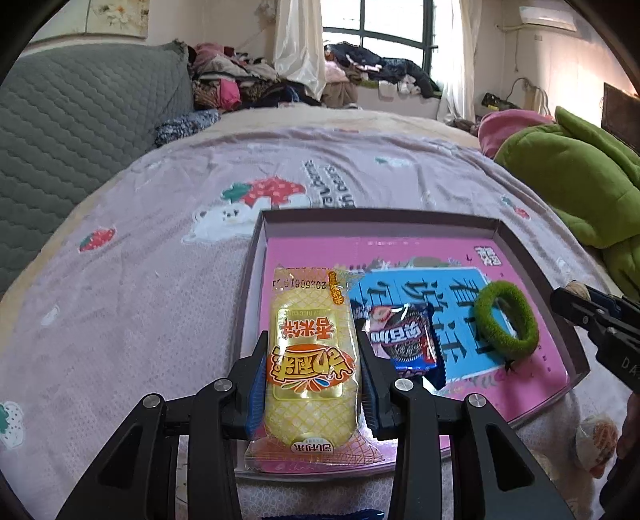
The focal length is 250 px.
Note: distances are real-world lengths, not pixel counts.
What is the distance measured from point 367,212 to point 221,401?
223 millimetres

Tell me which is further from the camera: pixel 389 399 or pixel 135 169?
pixel 135 169

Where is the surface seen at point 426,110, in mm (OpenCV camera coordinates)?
(1199, -1785, 2057)

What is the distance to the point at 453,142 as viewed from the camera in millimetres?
622

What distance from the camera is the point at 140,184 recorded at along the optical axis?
366 millimetres

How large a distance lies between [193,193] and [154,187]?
0.112 metres

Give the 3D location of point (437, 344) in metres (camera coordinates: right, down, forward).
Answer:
(0.078, 0.046, 0.142)

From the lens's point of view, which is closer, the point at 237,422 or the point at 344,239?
the point at 237,422

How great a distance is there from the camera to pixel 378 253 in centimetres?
23.8

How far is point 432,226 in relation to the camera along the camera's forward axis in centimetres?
25.6

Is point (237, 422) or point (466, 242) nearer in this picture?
point (237, 422)

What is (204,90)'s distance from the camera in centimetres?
105.8

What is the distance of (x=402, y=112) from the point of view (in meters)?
2.093

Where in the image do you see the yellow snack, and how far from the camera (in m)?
(310,360), 0.095 m

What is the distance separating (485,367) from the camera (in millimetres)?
151

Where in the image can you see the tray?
(529, 262)

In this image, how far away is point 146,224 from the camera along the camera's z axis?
0.271 m

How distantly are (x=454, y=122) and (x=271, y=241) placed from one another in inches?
64.34

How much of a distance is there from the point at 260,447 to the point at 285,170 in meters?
0.384
